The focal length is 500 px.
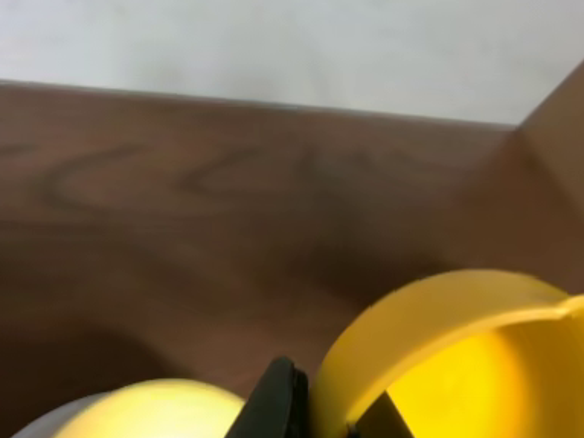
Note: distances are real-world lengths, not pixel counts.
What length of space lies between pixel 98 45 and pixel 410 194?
0.362m

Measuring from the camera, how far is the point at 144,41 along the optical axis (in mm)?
413

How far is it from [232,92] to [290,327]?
25.3 cm

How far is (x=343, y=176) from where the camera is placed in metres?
0.535

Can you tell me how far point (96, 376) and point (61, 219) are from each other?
0.367 ft

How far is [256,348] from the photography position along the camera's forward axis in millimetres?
353

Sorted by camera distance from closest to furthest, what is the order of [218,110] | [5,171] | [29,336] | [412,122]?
1. [29,336]
2. [5,171]
3. [218,110]
4. [412,122]

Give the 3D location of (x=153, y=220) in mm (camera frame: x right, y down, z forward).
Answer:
(-103, 1, 378)

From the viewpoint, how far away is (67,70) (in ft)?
1.332

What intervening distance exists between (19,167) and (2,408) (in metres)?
0.165

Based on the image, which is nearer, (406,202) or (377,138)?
(406,202)

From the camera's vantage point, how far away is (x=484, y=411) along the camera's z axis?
10.3 centimetres

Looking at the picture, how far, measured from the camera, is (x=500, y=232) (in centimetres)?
62.9

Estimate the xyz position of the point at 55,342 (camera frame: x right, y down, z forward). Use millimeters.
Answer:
(-135, 71, 293)

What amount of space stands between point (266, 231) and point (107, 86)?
0.606 feet

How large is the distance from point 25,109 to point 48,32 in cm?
6.0

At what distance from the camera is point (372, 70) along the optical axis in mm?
575

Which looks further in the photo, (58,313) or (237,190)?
(237,190)

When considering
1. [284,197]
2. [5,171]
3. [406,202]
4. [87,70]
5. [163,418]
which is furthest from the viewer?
[406,202]

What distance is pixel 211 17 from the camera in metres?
0.422

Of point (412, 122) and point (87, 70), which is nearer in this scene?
point (87, 70)

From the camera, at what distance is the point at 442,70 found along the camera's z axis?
637 millimetres

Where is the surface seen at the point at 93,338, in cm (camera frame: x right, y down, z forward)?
(-11.8, 7.1, 30.5)
